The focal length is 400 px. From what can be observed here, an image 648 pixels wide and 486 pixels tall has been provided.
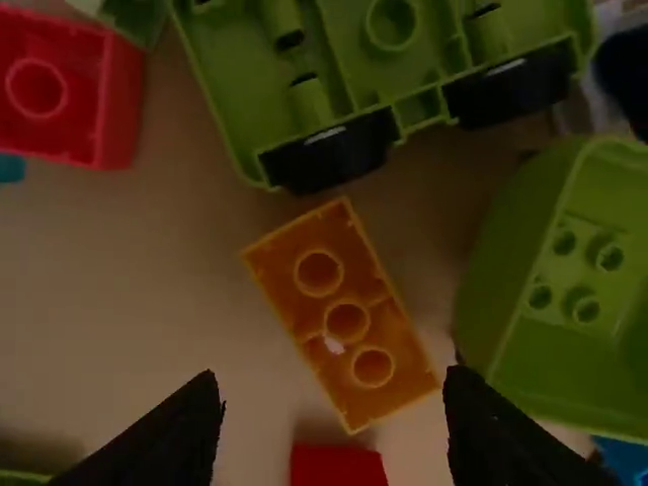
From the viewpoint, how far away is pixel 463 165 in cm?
12.5

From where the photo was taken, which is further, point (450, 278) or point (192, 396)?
point (450, 278)

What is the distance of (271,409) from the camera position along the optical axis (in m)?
0.139

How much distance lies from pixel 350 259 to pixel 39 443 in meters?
0.126

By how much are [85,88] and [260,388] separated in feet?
0.339

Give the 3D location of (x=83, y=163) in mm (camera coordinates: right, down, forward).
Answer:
(-62, -21, 97)

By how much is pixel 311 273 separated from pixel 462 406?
50mm

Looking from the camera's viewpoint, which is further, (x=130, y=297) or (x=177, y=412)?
(x=130, y=297)

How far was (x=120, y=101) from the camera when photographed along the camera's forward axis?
0.329 ft

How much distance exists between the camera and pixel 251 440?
5.55 inches

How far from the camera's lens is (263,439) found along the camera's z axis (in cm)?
14.1

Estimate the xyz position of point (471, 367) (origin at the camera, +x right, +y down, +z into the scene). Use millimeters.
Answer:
(34, 30, 97)

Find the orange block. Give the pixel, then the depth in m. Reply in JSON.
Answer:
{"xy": [347, 349], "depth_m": 0.115}

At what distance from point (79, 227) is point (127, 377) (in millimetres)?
52

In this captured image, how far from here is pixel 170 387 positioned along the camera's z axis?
0.134 meters

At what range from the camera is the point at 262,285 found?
10.5 cm

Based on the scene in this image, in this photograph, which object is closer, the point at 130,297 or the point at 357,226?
the point at 357,226

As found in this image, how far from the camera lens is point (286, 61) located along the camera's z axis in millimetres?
94
